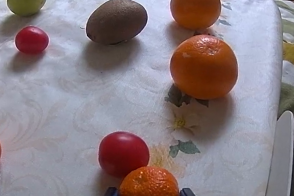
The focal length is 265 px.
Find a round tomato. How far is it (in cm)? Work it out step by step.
Pixel: (123, 153)
Edge pixels: (99, 164), (144, 141)
Size in the image = √((144 - 99)² + (164 - 141)²) = 51 px
Real size ≈ 3.2 cm
Depth = focal length · real size / size in the image = 265 · 3.2 / 51 = 16.6 cm
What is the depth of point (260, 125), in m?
0.19
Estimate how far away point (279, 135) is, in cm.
17.9
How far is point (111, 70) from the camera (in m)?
0.23
